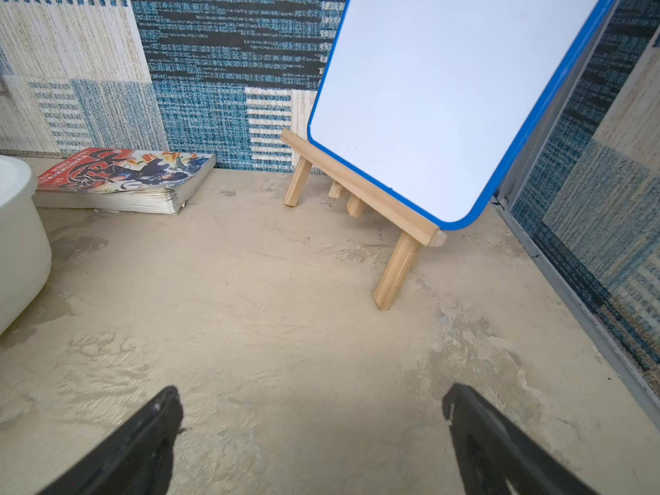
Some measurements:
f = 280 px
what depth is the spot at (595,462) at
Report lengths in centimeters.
18.0 centimeters
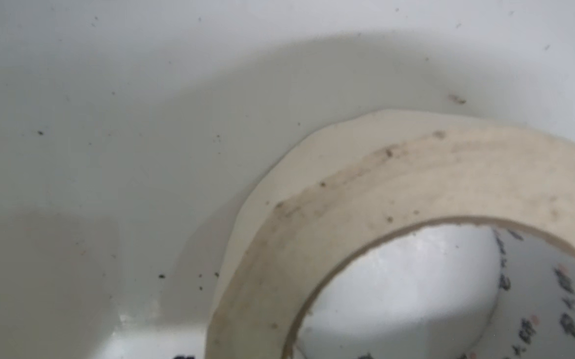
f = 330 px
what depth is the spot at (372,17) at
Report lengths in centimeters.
9.0 centimeters
